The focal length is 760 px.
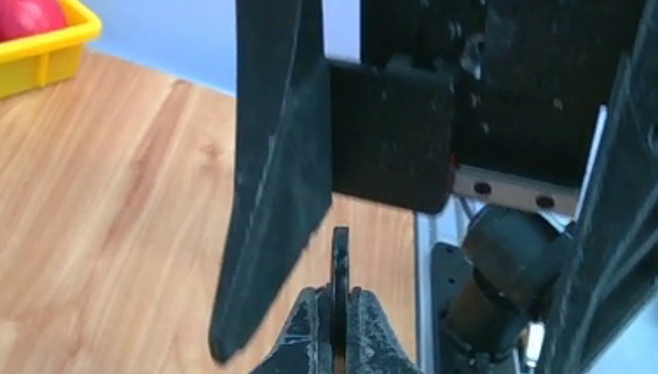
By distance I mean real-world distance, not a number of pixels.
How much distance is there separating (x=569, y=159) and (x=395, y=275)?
44.0 centimetres

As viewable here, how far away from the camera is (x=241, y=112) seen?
20.5cm

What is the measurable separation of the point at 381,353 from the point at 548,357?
0.080 metres

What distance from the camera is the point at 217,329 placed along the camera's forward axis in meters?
0.193

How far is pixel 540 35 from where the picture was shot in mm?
197

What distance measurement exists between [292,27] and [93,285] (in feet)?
1.307

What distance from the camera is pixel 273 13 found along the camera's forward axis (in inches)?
7.96

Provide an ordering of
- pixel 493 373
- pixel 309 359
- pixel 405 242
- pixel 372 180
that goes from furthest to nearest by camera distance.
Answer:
pixel 405 242
pixel 493 373
pixel 372 180
pixel 309 359

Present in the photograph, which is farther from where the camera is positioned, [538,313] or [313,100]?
[538,313]

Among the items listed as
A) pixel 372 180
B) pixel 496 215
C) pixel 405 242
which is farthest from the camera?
pixel 405 242

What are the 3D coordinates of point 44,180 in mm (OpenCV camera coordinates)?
(-228, -5, 610)

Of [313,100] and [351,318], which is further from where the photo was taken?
[313,100]

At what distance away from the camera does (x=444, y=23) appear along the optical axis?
220mm

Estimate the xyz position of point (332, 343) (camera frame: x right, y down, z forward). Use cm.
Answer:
(0.1, 2.4, 11.3)

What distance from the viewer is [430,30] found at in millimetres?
222

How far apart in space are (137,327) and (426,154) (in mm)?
361

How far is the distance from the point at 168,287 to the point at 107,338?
0.067 metres

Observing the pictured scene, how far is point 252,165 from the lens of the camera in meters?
0.200

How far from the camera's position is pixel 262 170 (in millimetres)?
199

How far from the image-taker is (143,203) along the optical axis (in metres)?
0.627

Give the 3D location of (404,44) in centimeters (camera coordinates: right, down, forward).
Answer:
(2.2, -4.2, 22.6)

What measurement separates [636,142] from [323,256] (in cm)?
48.9

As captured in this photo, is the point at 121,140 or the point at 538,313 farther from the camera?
the point at 121,140
